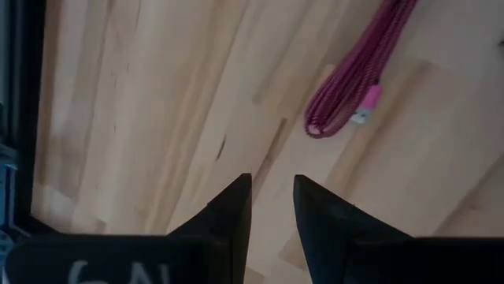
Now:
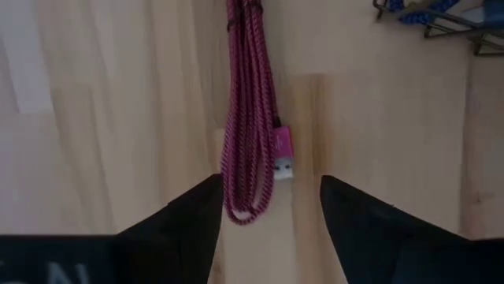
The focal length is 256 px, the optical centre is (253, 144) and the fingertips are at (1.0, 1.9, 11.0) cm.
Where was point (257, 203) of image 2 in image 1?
[328, 129]
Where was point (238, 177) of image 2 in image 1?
[327, 104]
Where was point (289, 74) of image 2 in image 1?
[407, 52]
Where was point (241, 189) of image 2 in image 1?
[324, 114]
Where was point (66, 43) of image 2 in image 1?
out of view
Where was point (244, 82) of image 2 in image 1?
[372, 42]
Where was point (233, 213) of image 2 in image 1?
[308, 126]
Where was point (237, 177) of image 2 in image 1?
[326, 104]
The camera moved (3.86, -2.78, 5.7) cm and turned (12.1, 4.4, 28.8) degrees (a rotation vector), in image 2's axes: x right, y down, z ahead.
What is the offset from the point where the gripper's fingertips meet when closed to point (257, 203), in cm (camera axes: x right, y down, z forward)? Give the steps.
Same point in image 1: (328, 129)
Lens distortion: small
Without the rotation = (328, 129) rotated by (-12.1, -4.4, -28.8) degrees = (305, 152)
Shift in y = 152 - 203 = -51 px
Pixels from centre = 152 - 144 = 8 px
Depth = (focal length * move down - pixels from centre * move ahead) / shift = (256 * (-2.78) - 8 * 5.7) / (-51) = (-711.68 - 45.6) / (-51) = -757.28 / (-51) = 14.8 cm
Right of the camera = (x - centre x) * depth / focal length = (257 - 253) * 14.8 / 256 = 0.2 cm
Down from the camera = (y - centre y) * depth / focal length = (203 - 144) * 14.8 / 256 = 3.4 cm
From the fingertips = (right, down, depth) - fingertips = (0.2, 3.4, 14.8) - (1.0, 1.9, 11.0) = (-0.8, 1.5, 3.8) cm
Between the fingers? no
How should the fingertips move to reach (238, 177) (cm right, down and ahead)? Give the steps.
Same point in image 1: (327, 104)
Lens distortion: small
Without the rotation = (327, 104) rotated by (-12.1, -4.4, -28.8) degrees = (291, 132)
Shift in x = 291 - 238 = 53 px
Pixels from centre = 291 - 253 = 38 px
Depth = (focal length * move right - pixels from centre * move ahead) / shift = (256 * 3.86 - 38 * 5.7) / 53 = (988.16 - 216.6) / 53 = 771.56 / 53 = 14.6 cm
Right of the camera = (x - centre x) * depth / focal length = (238 - 253) * 14.6 / 256 = -0.9 cm
Down from the camera = (y - centre y) * depth / focal length = (177 - 144) * 14.6 / 256 = 1.9 cm
From the fingertips = (right, down, depth) - fingertips = (-0.9, 1.9, 14.6) - (1.0, 1.9, 11.0) = (-1.9, 0.0, 3.6) cm
Between the fingers? no
